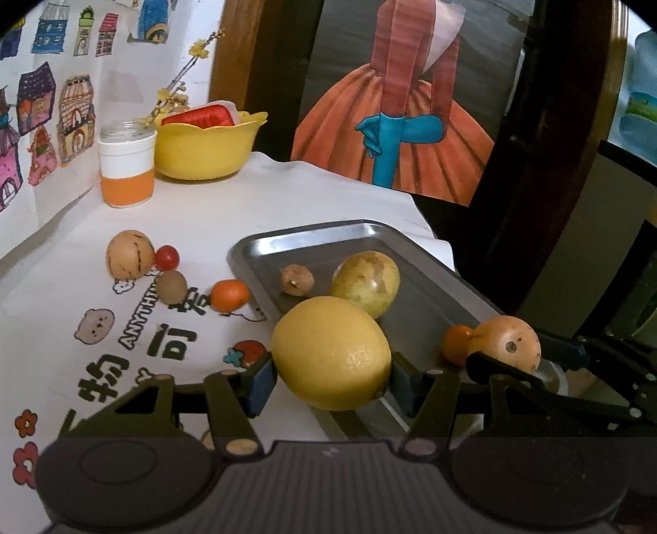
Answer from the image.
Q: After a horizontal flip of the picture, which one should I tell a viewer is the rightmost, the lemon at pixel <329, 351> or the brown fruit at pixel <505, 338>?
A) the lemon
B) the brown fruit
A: A)
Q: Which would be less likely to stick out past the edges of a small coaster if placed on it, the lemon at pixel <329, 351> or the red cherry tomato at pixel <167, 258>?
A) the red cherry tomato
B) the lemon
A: A)
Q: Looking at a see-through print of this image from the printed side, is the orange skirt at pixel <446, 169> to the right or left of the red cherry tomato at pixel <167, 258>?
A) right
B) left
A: A)
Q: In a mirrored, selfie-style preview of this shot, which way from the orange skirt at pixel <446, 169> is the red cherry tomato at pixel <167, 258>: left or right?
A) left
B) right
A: B)
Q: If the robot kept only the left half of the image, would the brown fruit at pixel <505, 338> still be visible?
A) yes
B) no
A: B)
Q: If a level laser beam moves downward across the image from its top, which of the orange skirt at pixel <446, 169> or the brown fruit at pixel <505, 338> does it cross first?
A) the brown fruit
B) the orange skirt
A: B)
